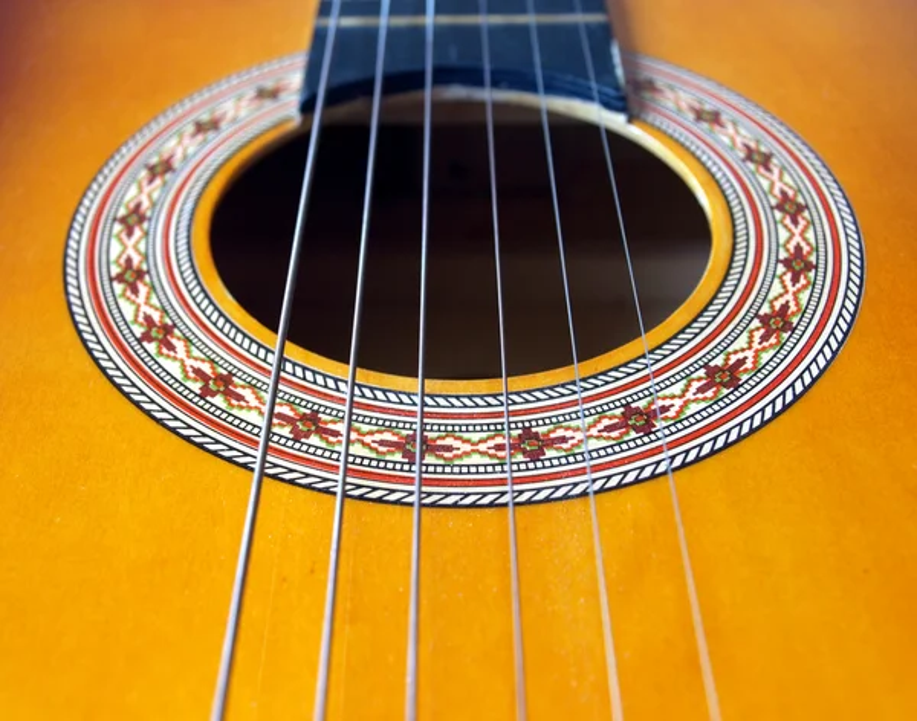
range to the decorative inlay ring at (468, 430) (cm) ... 23.1
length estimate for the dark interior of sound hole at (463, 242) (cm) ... 8.7
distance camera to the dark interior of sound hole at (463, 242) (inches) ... 11.0
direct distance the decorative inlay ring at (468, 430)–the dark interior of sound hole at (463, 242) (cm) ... 5.7
